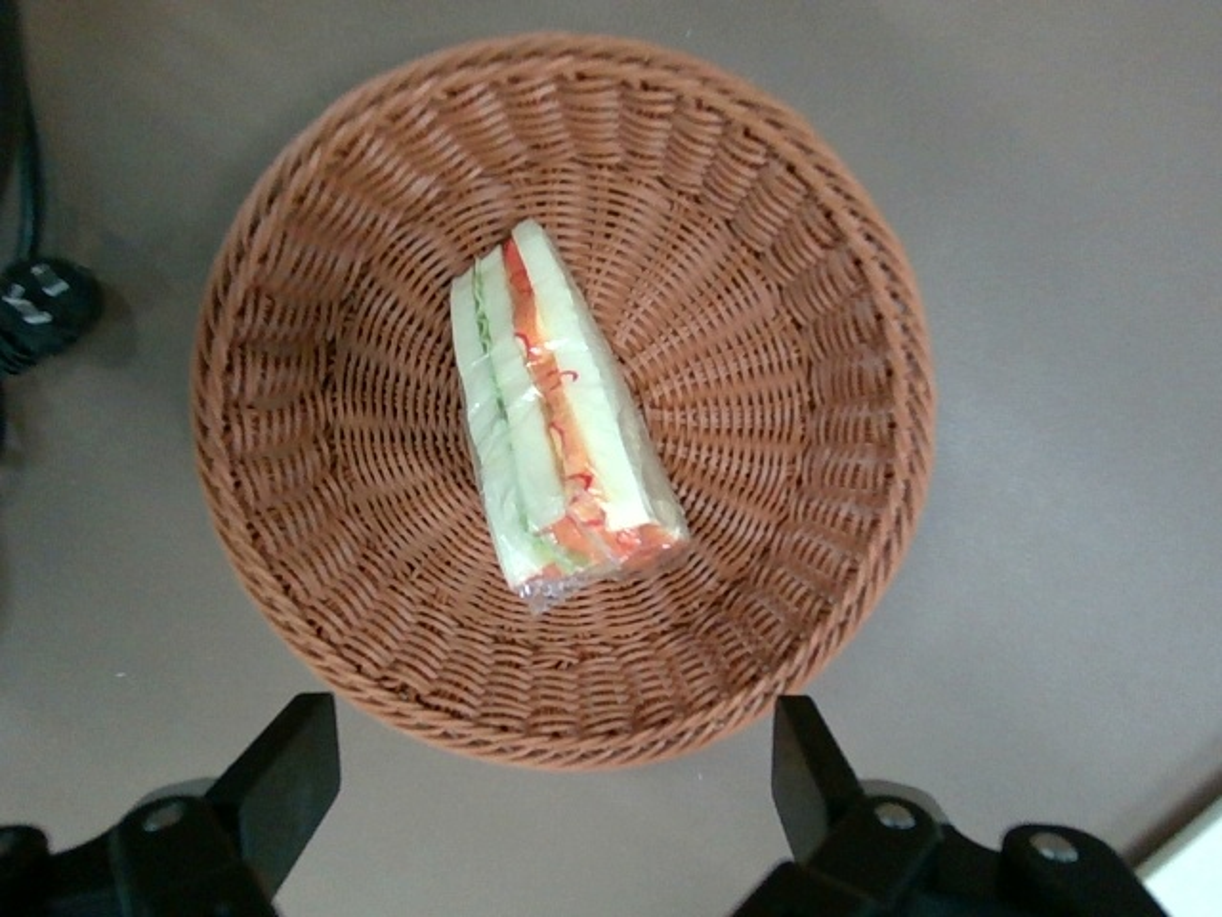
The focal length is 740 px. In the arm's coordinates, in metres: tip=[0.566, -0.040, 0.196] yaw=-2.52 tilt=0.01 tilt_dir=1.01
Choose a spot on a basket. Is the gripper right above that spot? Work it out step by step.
Basket: pixel (802, 249)
Going straight down, the gripper lands at: (578, 599)
Offset right in the picture ≈ 0.086 m
Offset up in the picture ≈ 0.115 m
Picture right, in the arm's axes = (cos(yaw), sin(yaw)) = (cos(-2.52), sin(-2.52)) = (-0.813, -0.582)
Picture up, in the arm's axes = (-sin(yaw), cos(yaw)) = (0.582, -0.813)
Move = offset right · picture right + offset up · picture up = 0.086 · (-0.813, -0.582) + 0.115 · (0.582, -0.813) = (-0.003, -0.144) m
Target = tip + move = (0.566, -0.040) + (-0.003, -0.144) = (0.563, -0.184) m
Length of the move = √((-0.003)² + (-0.144)²) = 0.144 m
Lined up (within 0.02 m)? 0.144 ≥ 0.02, so no
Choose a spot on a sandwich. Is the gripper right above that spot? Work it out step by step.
Sandwich: pixel (554, 430)
Going straight down, the gripper lands at: (578, 599)
Offset right in the picture ≈ -0.007 m
Offset up in the picture ≈ 0.052 m
Picture right, in the arm's axes = (cos(yaw), sin(yaw)) = (cos(-2.52), sin(-2.52)) = (-0.813, -0.582)
Picture up, in the arm's axes = (-sin(yaw), cos(yaw)) = (0.582, -0.813)
Move = offset right · picture right + offset up · picture up = -0.007 · (-0.813, -0.582) + 0.052 · (0.582, -0.813) = (0.036, -0.038) m
Target = tip + move = (0.566, -0.040) + (0.036, -0.038) = (0.602, -0.078) m
Length of the move = √(0.036² + (-0.038)²) = 0.052 m
Lined up (within 0.02 m)? 0.052 ≥ 0.02, so no
